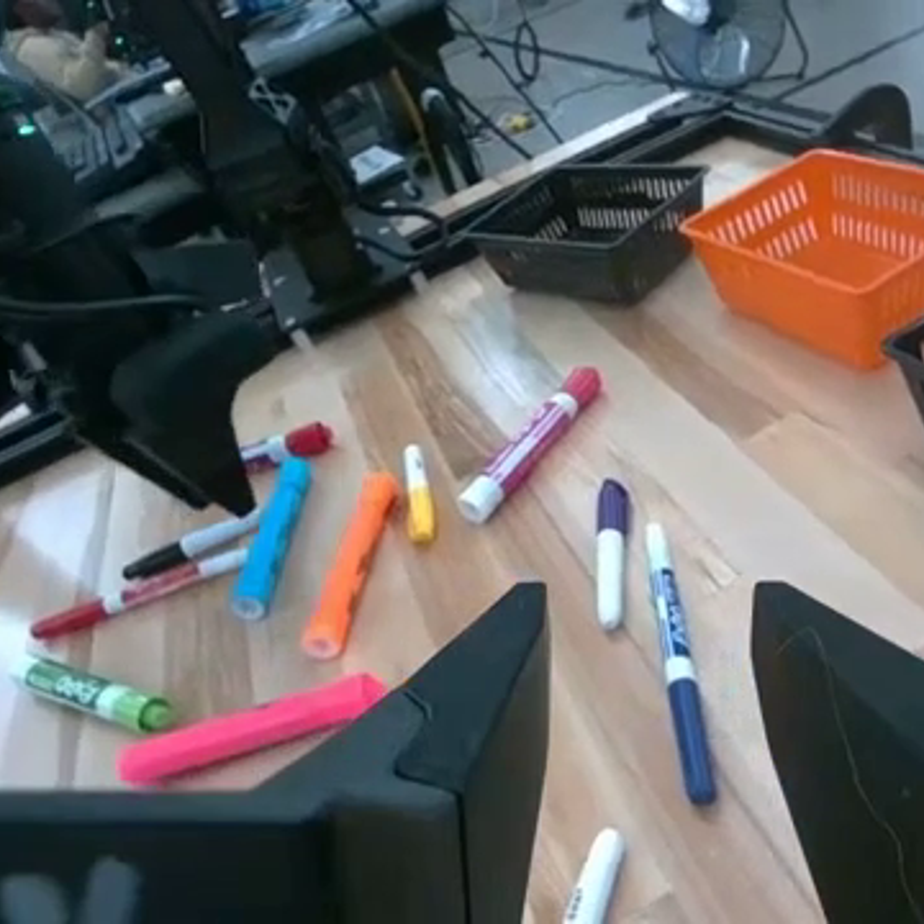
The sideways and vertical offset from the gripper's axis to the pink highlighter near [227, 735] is 15.7 centimetres to the left and 17.7 centimetres down.
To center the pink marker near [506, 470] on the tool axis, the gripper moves 4.4 centimetres to the left and 10.0 centimetres down.
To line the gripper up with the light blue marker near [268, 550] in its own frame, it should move 17.4 centimetres to the left and 14.5 centimetres down.
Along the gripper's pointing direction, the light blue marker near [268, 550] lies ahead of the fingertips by 31.1 centimetres.
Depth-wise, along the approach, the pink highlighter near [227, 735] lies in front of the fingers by 19.7 centimetres.
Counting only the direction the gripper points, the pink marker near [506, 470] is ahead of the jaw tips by 31.5 centimetres.
